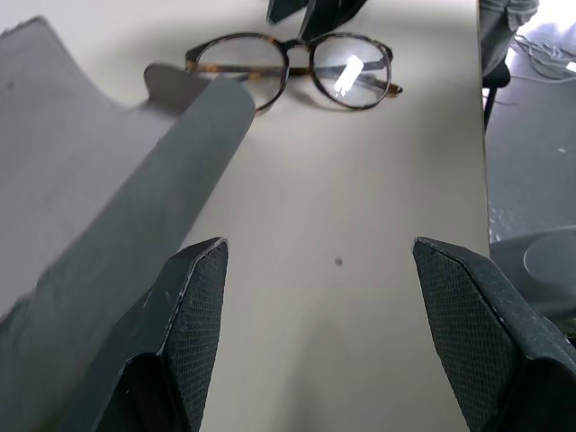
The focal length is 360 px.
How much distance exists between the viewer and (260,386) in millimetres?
106

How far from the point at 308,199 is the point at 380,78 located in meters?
0.12

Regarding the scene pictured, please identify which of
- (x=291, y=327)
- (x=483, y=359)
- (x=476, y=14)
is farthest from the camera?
(x=476, y=14)

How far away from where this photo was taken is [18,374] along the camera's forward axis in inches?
3.43

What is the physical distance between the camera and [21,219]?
141 millimetres

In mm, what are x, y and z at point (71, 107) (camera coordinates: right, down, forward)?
(-116, -59, 188)

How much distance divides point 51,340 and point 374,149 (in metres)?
0.16

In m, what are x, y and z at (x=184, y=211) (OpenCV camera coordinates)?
(-0.040, -0.003, 0.139)

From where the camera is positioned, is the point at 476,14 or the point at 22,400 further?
the point at 476,14

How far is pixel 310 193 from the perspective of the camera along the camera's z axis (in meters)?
0.16

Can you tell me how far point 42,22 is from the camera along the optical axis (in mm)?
175

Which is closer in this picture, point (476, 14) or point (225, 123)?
point (225, 123)

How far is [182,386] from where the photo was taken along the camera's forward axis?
0.207ft

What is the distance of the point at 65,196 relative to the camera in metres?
0.15

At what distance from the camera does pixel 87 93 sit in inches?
7.76

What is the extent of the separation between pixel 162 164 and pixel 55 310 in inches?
2.37

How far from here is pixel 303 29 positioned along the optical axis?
21.0cm

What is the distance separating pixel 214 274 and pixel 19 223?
9.8 centimetres

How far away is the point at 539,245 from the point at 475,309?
0.31 meters

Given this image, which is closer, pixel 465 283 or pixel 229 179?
pixel 465 283

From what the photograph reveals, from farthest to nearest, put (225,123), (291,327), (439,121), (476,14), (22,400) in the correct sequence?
(476,14)
(439,121)
(225,123)
(291,327)
(22,400)

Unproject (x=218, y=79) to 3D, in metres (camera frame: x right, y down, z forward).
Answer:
(-0.033, -0.064, 0.166)
